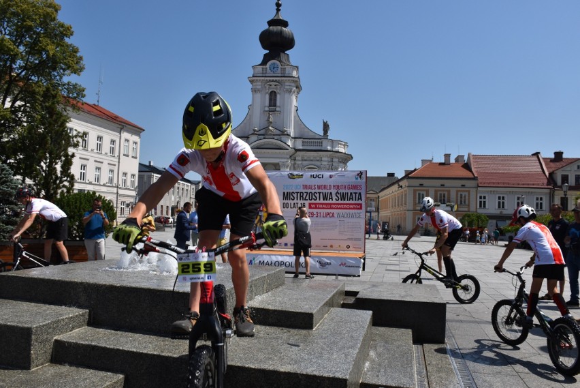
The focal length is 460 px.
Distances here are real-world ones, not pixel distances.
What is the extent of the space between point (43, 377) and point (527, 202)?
78.3m

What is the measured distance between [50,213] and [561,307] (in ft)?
26.7

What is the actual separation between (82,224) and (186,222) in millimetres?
2769

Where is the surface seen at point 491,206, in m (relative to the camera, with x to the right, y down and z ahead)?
(31.31, 1.91, 72.38)

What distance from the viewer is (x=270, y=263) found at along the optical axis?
13.3 meters

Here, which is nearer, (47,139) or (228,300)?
(228,300)

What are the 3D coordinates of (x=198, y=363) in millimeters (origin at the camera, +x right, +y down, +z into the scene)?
(-498, 918, 2527)

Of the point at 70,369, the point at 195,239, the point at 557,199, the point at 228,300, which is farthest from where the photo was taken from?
the point at 557,199

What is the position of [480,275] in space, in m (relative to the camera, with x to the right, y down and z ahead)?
(5.87, 2.52, 14.35)

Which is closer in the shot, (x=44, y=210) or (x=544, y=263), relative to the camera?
(x=544, y=263)

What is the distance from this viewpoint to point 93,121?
5431cm

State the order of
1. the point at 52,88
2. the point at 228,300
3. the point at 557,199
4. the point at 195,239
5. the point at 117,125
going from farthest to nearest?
the point at 557,199
the point at 117,125
the point at 52,88
the point at 195,239
the point at 228,300

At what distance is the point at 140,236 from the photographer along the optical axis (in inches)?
104

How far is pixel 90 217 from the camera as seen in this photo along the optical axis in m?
10.0

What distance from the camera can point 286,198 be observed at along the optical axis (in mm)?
14750

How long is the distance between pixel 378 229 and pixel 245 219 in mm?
50249

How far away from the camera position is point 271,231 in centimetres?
258

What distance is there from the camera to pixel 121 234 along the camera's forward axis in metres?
2.59

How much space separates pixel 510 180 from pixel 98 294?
77783 millimetres

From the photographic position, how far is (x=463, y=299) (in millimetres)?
9125

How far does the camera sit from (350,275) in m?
13.1

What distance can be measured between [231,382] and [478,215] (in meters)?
59.7

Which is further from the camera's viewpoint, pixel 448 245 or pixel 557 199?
pixel 557 199
